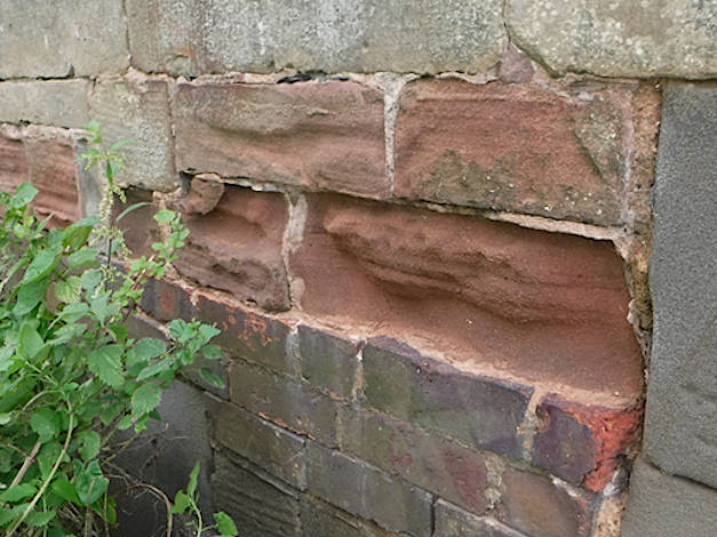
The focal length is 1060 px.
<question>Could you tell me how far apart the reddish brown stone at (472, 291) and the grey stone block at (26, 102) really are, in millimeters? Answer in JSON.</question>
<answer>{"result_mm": 955}</answer>
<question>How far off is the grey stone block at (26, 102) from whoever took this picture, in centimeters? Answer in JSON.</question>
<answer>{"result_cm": 173.0}</answer>
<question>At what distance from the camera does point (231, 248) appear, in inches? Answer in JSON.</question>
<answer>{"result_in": 53.9}</answer>
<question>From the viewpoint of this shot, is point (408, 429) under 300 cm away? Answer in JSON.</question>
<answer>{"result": true}</answer>
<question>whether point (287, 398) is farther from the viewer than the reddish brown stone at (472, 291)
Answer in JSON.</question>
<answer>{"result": true}</answer>
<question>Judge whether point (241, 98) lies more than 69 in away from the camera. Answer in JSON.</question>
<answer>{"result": false}</answer>
